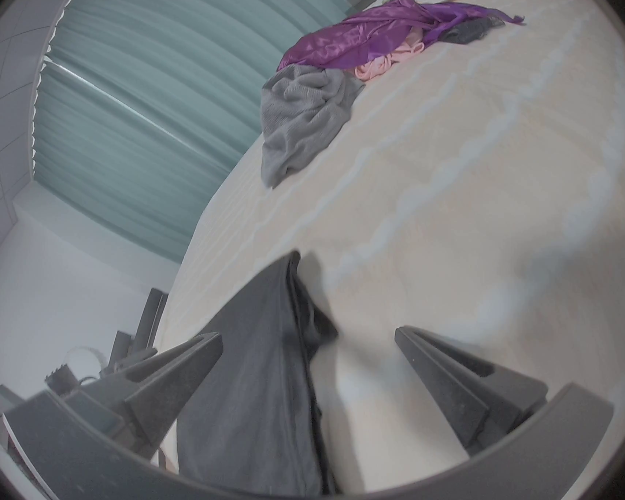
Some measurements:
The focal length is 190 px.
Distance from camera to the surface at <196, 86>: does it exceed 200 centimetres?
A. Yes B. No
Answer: B
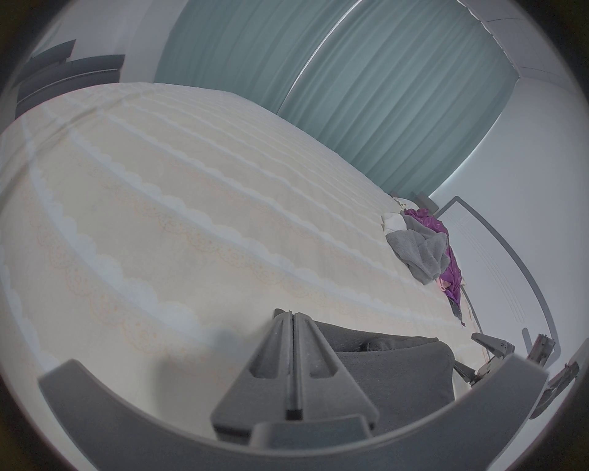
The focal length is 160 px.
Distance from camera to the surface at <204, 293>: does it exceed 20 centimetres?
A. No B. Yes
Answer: A
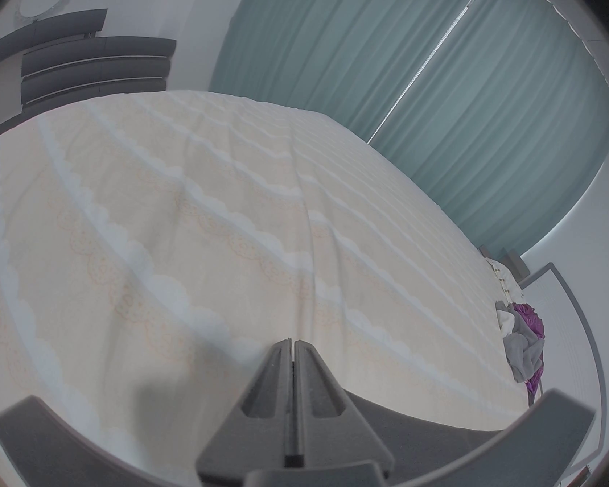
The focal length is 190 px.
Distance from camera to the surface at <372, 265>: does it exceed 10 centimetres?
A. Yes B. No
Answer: A
